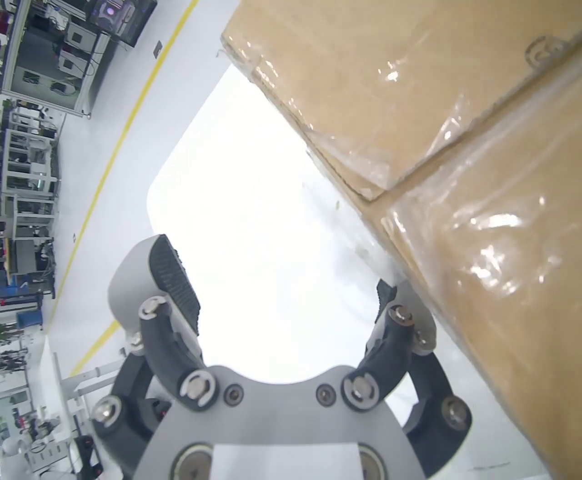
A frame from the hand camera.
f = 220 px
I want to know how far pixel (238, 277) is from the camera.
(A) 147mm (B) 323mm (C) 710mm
B
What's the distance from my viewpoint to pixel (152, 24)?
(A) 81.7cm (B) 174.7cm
B
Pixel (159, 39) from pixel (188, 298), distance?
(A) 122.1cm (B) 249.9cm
B
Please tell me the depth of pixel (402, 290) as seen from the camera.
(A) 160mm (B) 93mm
B
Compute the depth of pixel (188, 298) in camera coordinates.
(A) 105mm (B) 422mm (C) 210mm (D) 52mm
A
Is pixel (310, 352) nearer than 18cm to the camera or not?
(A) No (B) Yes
A
